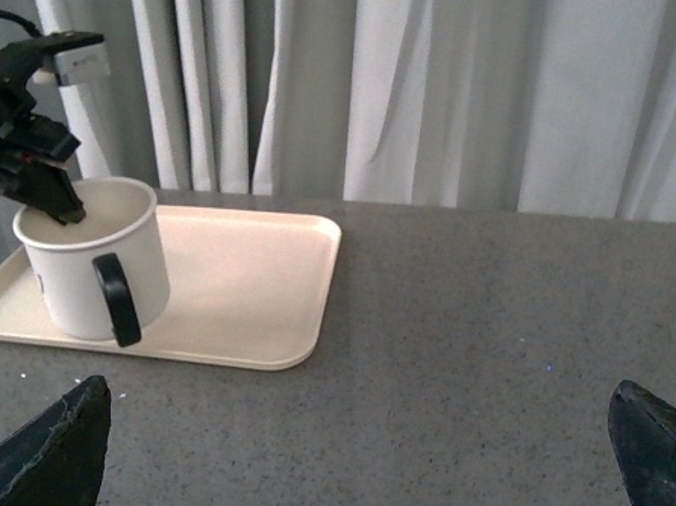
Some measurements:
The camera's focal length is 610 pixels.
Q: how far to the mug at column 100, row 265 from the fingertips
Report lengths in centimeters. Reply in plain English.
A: The distance separating the mug at column 100, row 265 from the fingertips is 33.4 cm.
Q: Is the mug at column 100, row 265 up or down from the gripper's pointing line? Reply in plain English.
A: In the gripper's own frame, pointing straight at the mug at column 100, row 265 requires the gripper to move down.
